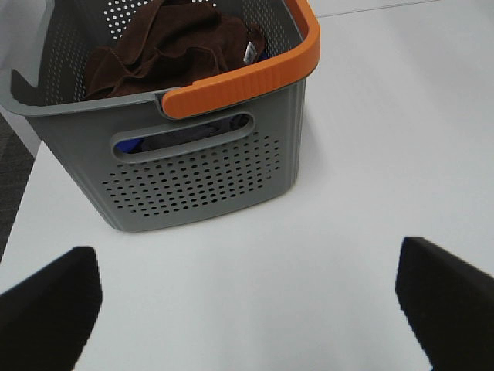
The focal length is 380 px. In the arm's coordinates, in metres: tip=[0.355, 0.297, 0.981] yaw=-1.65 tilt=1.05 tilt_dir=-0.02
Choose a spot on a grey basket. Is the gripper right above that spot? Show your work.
Grey basket: at (201, 179)
Where the gripper would land: below the picture
Error right in the picture ≈ -0.057 m
Error up in the picture ≈ 0.174 m
Picture right, in the arm's axes = (cos(yaw), sin(yaw)) = (cos(-1.65), sin(-1.65)) = (-0.079, -0.997)
Picture up, in the arm's axes = (-sin(yaw), cos(yaw)) = (0.997, -0.079)
Move = error right * picture right + error up * picture up = -0.057 * (-0.079, -0.997) + 0.174 * (0.997, -0.079) = (0.178, 0.043) m
Target = tip + move = (0.355, 0.297) + (0.178, 0.043) = (0.533, 0.340) m
Length of the move = sqrt(0.178^2 + 0.043^2) = 0.183 m
Lined up (within 0.02 m)? 0.183 >= 0.02, so no
